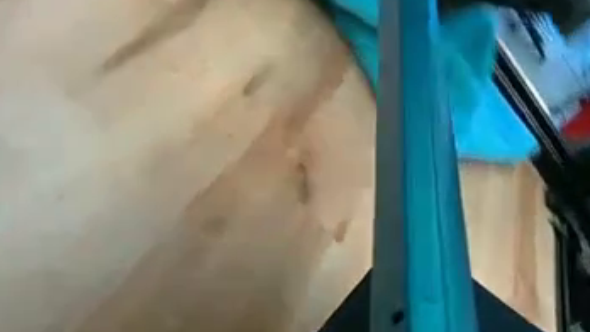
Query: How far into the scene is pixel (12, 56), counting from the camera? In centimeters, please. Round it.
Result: 17 cm
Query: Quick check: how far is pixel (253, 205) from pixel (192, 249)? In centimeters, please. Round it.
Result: 3 cm
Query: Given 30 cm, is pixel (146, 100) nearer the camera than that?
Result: yep
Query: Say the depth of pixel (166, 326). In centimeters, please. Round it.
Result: 16 cm
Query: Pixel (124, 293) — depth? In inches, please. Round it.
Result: 6 in
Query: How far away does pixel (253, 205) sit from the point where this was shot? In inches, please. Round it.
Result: 8 in
